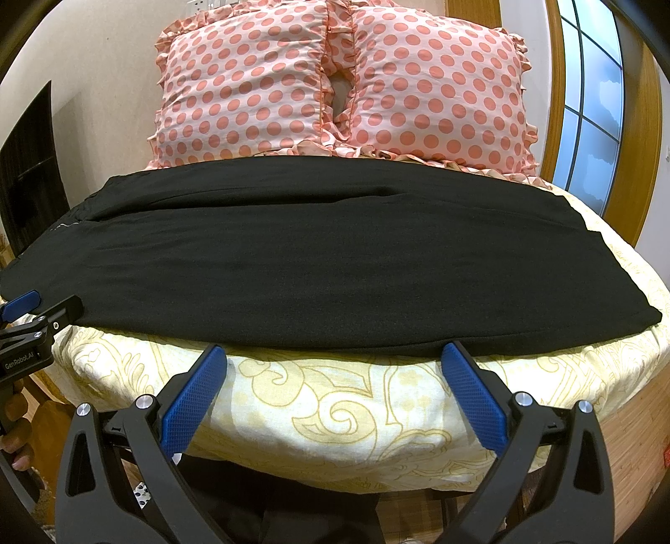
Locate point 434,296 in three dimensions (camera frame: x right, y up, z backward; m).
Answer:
(0.060, -0.014, -0.148)

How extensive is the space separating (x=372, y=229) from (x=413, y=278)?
65mm

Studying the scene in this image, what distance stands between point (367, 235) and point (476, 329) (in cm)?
11.2

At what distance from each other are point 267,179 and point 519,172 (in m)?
0.511

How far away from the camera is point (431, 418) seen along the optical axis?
94mm

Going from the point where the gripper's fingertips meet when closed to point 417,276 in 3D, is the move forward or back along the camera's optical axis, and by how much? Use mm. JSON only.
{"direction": "forward", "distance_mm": 34}

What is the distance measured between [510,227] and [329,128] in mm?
411

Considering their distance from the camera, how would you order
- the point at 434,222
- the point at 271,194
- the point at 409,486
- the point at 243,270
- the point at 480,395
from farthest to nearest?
1. the point at 271,194
2. the point at 434,222
3. the point at 243,270
4. the point at 409,486
5. the point at 480,395

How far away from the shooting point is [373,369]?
11.6 centimetres

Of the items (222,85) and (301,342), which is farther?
(222,85)

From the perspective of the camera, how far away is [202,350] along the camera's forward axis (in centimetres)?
12.5

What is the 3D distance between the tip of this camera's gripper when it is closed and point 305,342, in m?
0.016

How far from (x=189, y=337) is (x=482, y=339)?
6.25 inches

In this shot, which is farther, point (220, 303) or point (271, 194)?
point (271, 194)

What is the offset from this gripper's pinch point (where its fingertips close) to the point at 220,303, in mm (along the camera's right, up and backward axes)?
(-70, 19, -17)

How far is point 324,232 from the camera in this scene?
0.208 m

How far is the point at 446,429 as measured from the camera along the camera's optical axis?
0.296 ft

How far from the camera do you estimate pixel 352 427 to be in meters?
0.094

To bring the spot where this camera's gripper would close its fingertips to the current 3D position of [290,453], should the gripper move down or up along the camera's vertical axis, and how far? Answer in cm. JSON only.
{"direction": "down", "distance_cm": 4.4}

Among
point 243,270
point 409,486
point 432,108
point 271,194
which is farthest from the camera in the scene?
point 432,108

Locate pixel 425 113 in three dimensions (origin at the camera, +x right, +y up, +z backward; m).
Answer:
(0.171, 0.299, -0.397)

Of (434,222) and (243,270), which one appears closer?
(243,270)

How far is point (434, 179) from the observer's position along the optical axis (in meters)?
0.309

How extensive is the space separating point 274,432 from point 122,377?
0.095 meters

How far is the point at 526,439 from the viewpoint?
1.76 inches

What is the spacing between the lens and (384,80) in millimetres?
393

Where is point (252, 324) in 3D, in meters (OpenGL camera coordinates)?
(-0.044, -0.027, -0.133)
